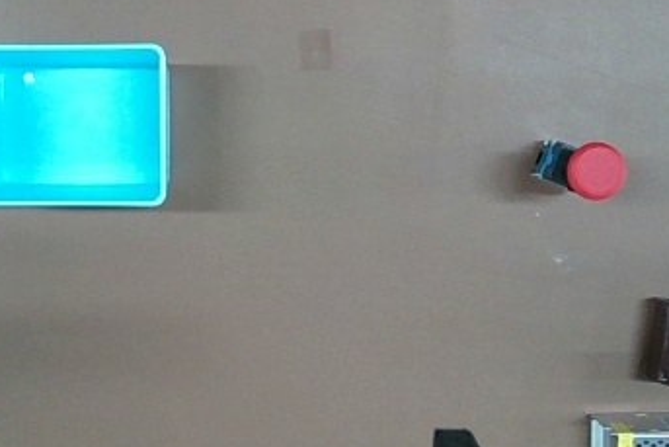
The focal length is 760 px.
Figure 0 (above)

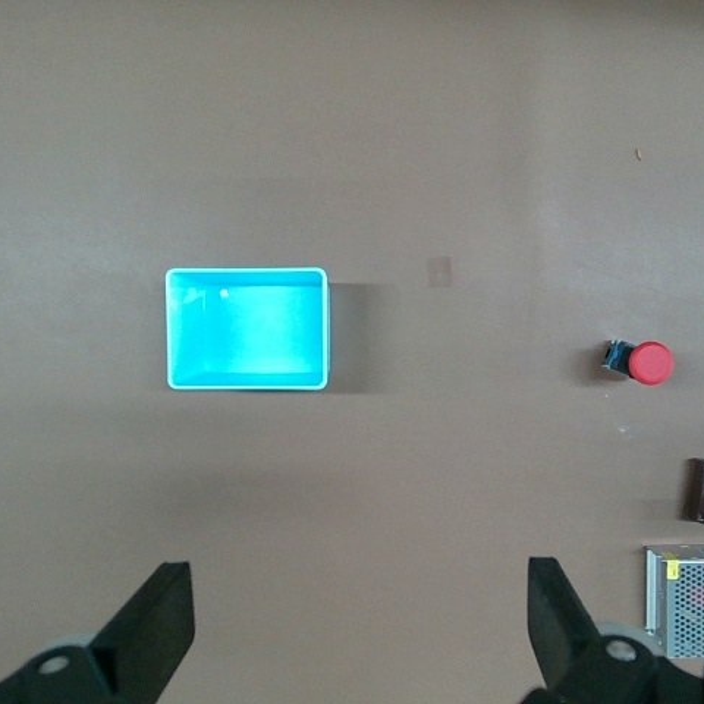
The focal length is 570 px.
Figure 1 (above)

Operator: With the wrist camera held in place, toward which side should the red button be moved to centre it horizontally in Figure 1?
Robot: Left
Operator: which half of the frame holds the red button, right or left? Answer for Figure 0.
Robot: Right
